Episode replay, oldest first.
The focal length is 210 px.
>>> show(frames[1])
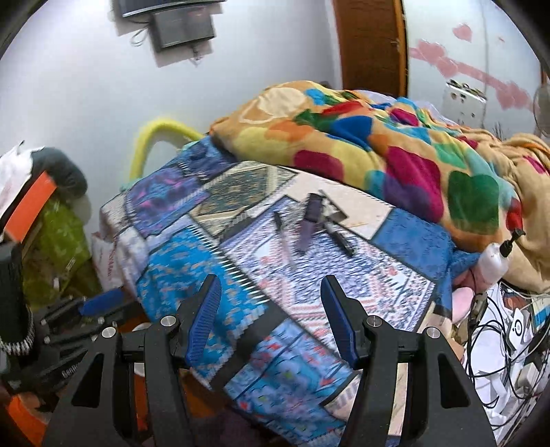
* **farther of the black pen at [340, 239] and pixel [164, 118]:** pixel [164, 118]
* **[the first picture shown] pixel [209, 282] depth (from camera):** 11 cm
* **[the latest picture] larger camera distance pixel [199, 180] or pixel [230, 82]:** pixel [230, 82]
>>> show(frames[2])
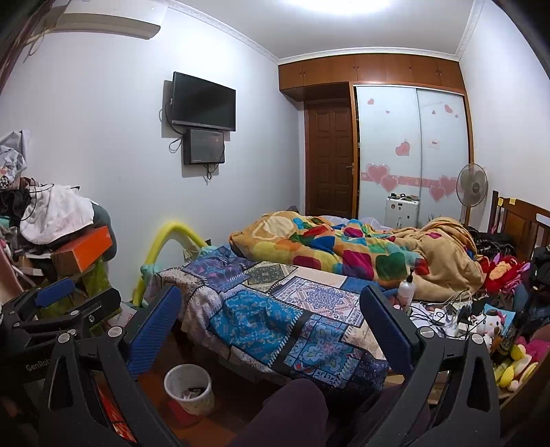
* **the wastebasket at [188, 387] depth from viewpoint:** 68 cm
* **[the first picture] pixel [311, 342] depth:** 23 cm
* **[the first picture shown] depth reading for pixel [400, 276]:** 26 cm
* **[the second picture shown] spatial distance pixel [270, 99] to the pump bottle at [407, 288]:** 263 cm
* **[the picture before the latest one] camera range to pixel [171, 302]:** 34 cm
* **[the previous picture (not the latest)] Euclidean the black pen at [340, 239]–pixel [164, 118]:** 126 cm
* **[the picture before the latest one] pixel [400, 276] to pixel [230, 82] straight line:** 160 cm
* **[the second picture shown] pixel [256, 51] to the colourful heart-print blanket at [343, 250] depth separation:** 105 cm
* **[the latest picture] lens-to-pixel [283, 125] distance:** 277 cm
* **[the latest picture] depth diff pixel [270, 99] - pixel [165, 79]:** 123 cm
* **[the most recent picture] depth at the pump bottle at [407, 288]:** 66 cm
